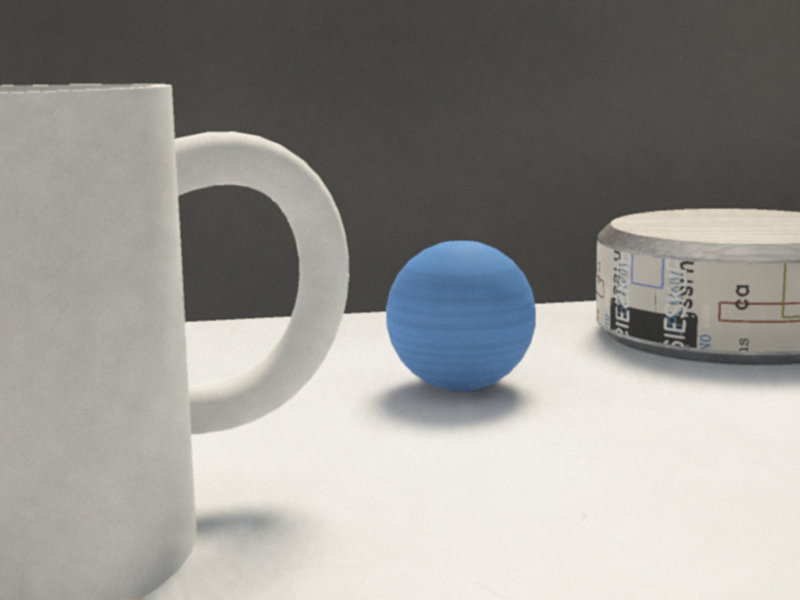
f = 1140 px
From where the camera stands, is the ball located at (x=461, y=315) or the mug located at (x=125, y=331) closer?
The mug
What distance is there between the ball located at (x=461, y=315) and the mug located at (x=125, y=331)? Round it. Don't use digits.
Five inches
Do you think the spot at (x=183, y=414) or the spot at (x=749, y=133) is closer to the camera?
The spot at (x=183, y=414)
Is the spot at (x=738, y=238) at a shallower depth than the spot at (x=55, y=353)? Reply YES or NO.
NO
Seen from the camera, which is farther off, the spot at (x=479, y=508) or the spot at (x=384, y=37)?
The spot at (x=384, y=37)
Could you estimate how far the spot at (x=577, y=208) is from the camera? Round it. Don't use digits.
Twenty-eight inches
